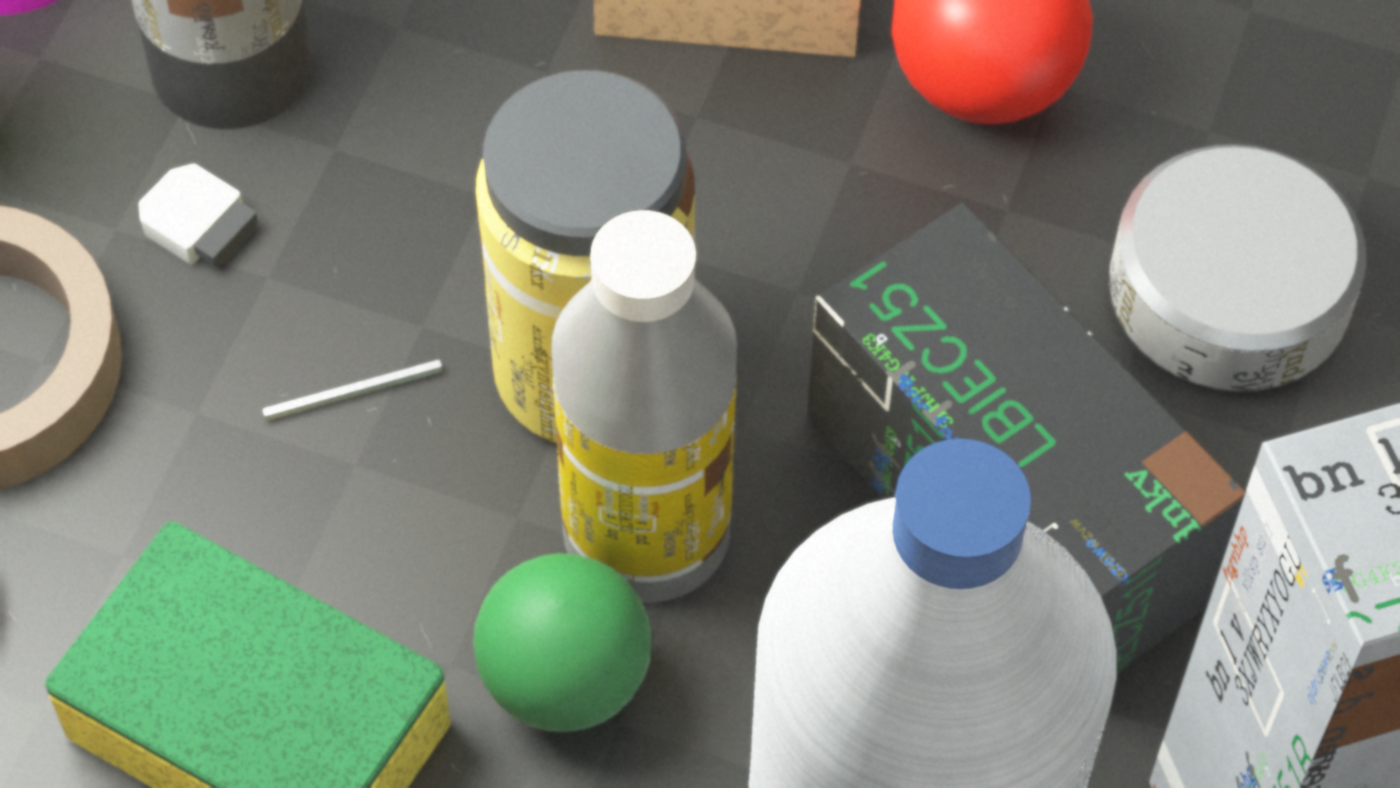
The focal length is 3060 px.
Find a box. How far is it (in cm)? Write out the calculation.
Pixel: (1033, 399)
Edges: (850, 275), (1187, 621)
Size in the image = sqrt((1187 - 850)^2 + (621 - 275)^2) = 483 px
Actual size: about 15.9 cm
Depth = focal length * actual size / size in the image = 3060 * 15.9 / 483 = 100.7 cm
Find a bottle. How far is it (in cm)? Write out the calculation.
Pixel: (646, 411)
Edges: (555, 407), (734, 407)
Size in the image = 734 - 555 = 179 px
Actual size: about 5.5 cm
Depth = focal length * actual size / size in the image = 3060 * 5.5 / 179 = 94.0 cm
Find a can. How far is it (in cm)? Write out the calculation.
Pixel: (1237, 267)
Edges: (1117, 238), (1356, 298)
Size in the image = sqrt((1356 - 1117)^2 + (298 - 238)^2) = 246 px
Actual size: about 8.3 cm
Depth = focal length * actual size / size in the image = 3060 * 8.3 / 246 = 103.2 cm
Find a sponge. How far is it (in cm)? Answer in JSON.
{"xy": [242, 681], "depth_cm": 95.7}
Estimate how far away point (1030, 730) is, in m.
0.721
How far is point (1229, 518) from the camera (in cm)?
95.9
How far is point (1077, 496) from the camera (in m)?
0.952
